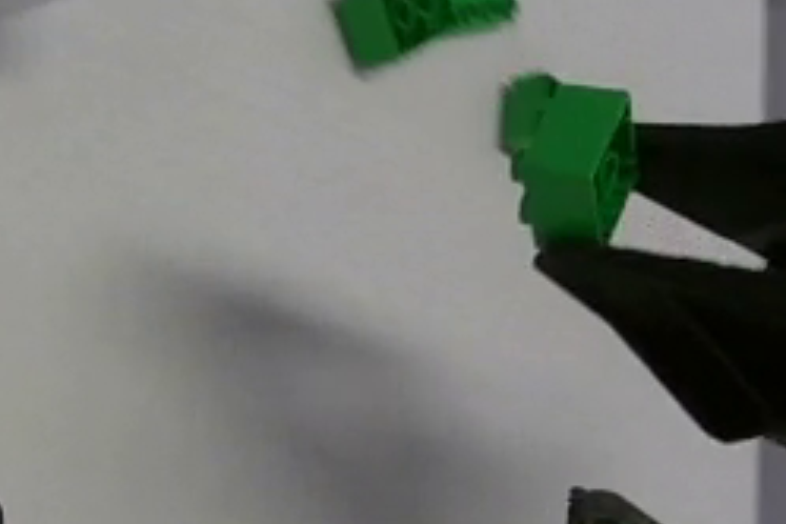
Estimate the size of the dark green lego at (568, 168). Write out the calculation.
Real span: about 4.1 cm
Endpoints: (563, 84), (574, 242)
Span in pixels = sqrt((574 - 563)^2 + (242 - 84)^2) = 158 px
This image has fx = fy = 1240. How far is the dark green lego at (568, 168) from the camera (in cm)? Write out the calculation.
Depth = focal length * real span / span in pixels = 1240 * 4.1 / 158 = 32.2 cm
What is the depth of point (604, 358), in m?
0.63
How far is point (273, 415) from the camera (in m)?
0.46
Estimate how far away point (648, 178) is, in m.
0.34
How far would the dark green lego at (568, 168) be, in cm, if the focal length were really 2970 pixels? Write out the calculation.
Depth = focal length * real span / span in pixels = 2970 * 4.1 / 158 = 77.1 cm
